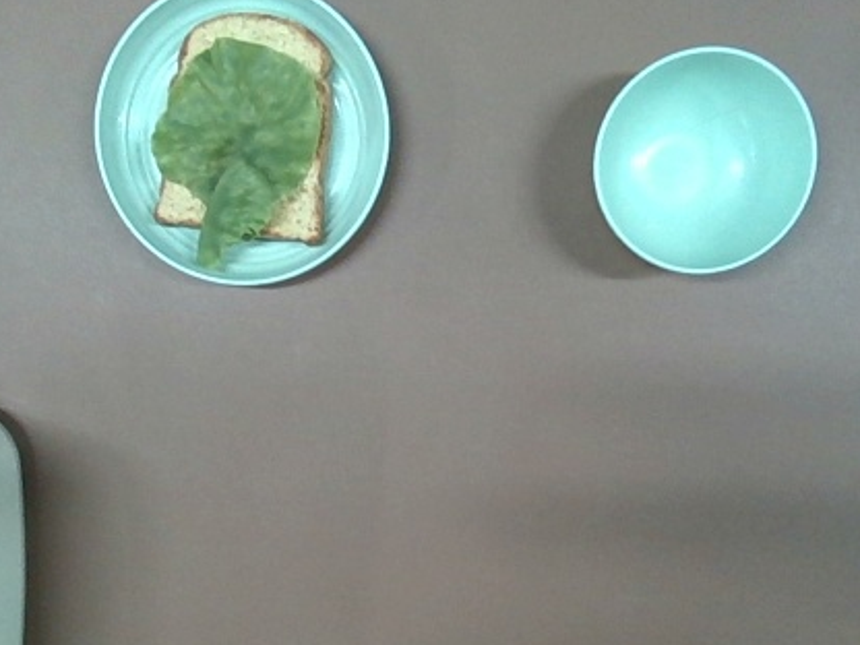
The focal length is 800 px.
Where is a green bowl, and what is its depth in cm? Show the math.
Position in the image: (705, 149)
Opposite edges: (704, 48), (704, 271)
Size in the image = 271 − 48 = 223 px
Physical size ≈ 13.5 cm
Depth = focal length × physical size / size in the image = 800 × 13.5 / 223 = 48.4 cm
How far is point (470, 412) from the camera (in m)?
0.578
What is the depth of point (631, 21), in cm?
52.9
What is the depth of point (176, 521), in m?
0.606
